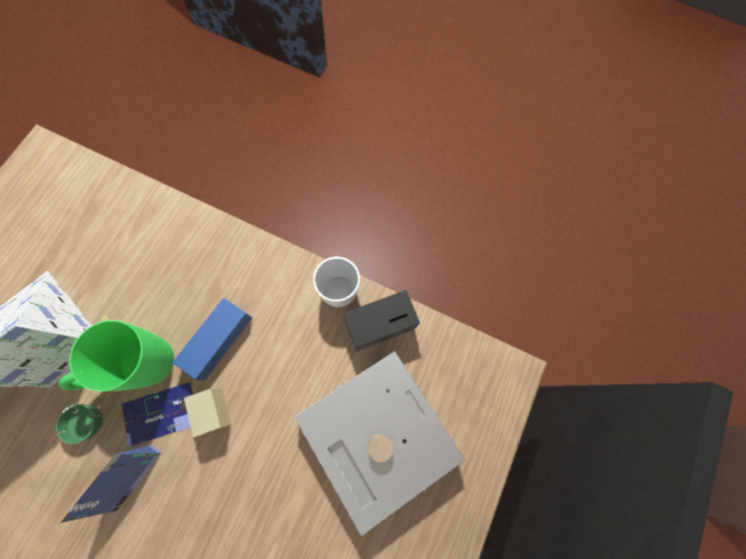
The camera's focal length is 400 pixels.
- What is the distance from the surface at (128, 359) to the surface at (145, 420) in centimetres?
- 8.0 centimetres
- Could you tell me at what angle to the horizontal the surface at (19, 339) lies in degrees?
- 90°
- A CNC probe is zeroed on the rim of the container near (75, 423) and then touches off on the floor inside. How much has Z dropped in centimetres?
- 1.6 centimetres
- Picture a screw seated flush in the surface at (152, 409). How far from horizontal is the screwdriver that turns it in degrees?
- 90°
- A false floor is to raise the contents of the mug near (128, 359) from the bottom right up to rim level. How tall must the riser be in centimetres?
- 8.5 centimetres
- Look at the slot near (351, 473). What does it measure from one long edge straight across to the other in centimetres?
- 1.9 centimetres
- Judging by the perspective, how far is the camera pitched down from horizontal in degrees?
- 74°
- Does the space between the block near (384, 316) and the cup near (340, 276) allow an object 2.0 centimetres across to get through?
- no
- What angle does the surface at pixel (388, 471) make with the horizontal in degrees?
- 0°
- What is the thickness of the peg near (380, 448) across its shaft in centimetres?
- 2.7 centimetres
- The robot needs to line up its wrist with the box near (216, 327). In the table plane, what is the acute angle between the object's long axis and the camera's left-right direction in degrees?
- 57°
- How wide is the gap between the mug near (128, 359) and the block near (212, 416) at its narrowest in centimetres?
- 4.5 centimetres
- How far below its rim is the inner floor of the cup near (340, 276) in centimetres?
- 6.2 centimetres
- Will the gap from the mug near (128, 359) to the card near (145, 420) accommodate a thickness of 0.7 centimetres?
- yes
